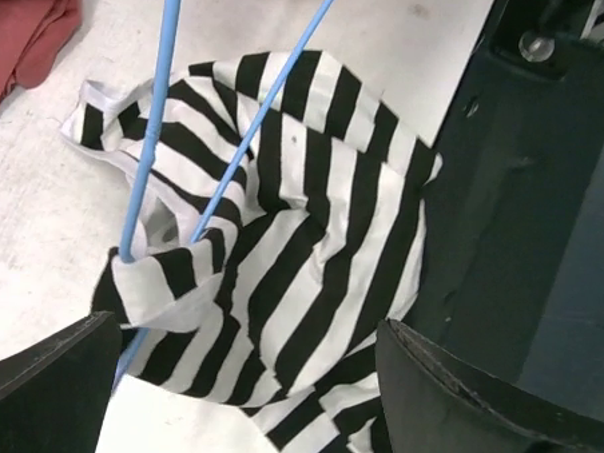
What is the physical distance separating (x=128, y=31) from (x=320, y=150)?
21.0cm

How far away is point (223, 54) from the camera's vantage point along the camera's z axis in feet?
1.493

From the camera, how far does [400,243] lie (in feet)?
1.248

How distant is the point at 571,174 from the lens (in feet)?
1.532

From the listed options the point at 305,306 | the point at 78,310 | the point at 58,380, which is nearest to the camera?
the point at 58,380

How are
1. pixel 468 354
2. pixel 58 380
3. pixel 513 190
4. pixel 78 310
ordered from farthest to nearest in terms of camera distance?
pixel 513 190, pixel 468 354, pixel 78 310, pixel 58 380

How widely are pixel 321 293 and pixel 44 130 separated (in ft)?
0.866

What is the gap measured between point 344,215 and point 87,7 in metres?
0.291

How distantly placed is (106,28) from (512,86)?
1.163 feet

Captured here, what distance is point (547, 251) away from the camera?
0.448 m

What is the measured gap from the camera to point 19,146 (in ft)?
1.366

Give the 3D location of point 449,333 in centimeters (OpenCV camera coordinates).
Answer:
(11.7, 8.6, 42.2)

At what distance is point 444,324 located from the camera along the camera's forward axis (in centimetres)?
42.4

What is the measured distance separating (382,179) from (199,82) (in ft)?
0.492

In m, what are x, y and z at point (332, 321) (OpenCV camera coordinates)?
(0.020, 0.065, 0.358)

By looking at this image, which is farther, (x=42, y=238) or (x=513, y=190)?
(x=513, y=190)

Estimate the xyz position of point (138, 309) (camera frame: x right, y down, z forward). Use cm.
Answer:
(-6.3, 3.2, 19.5)

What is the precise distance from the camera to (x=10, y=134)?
0.418 m

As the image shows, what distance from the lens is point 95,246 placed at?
0.405 m

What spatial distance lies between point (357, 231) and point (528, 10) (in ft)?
0.915

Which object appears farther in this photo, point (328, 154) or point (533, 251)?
point (533, 251)

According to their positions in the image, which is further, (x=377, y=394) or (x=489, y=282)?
(x=489, y=282)

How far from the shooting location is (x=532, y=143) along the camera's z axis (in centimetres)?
47.0
